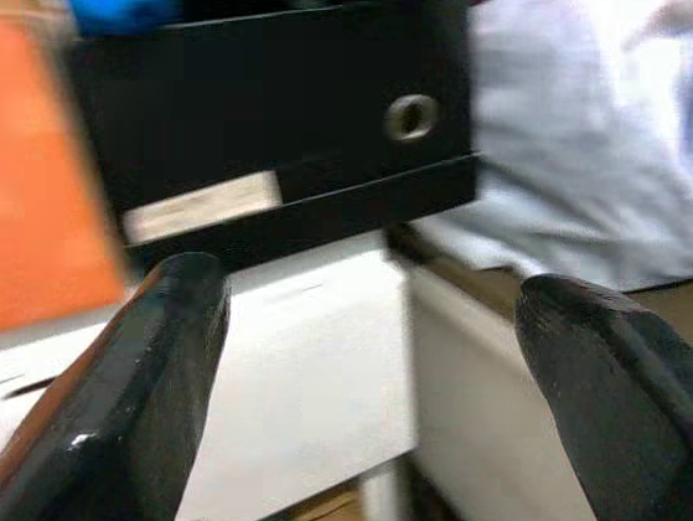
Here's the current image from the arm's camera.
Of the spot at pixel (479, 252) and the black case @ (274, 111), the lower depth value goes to the black case @ (274, 111).
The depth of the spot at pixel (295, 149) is 25.5 cm.
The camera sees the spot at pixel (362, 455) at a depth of 36.3 cm.
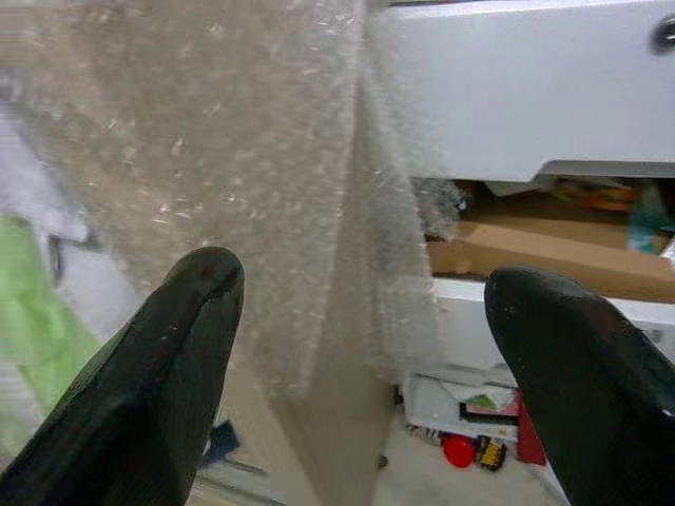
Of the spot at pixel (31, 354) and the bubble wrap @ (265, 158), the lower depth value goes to the bubble wrap @ (265, 158).
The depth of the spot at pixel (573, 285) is 8.2 cm.
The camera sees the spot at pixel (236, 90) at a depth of 16.4 cm.
